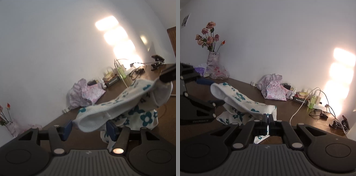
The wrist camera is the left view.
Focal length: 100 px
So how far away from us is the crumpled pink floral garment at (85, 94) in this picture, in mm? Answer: 597 mm
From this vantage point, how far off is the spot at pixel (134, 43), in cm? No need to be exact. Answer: 79 cm
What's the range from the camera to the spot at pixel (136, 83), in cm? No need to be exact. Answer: 17 cm
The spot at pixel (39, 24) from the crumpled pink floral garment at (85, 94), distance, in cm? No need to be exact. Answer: 75 cm
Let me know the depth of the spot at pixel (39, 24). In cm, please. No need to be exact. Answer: 69 cm
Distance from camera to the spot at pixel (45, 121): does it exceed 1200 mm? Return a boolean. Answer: False
